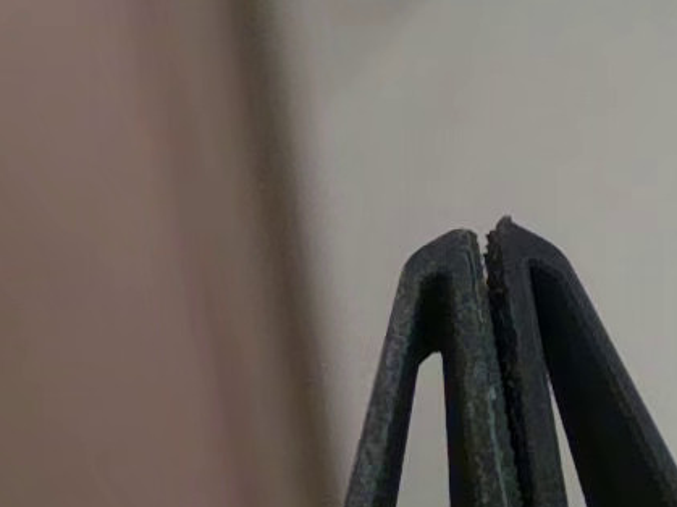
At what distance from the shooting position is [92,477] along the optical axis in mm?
693

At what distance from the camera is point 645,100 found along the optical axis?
63.7 centimetres

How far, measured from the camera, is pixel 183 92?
57.2cm

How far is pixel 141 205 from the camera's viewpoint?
0.614 meters

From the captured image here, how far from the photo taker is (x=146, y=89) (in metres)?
0.581

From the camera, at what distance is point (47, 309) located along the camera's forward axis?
624 mm

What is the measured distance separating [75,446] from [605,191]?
0.376 metres

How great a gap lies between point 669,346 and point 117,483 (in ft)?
1.343

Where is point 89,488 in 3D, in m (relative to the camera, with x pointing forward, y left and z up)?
(0.696, 0.164, -0.156)

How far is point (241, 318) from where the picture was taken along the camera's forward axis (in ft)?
2.114

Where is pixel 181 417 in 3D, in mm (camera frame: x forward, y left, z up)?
(695, 102, -109)

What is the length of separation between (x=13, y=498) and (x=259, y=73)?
0.326 metres

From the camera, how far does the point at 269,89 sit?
561 mm

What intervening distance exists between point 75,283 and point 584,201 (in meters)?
0.315

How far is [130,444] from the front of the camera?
692 millimetres

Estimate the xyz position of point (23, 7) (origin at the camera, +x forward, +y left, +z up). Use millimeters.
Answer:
(538, 156, 122)
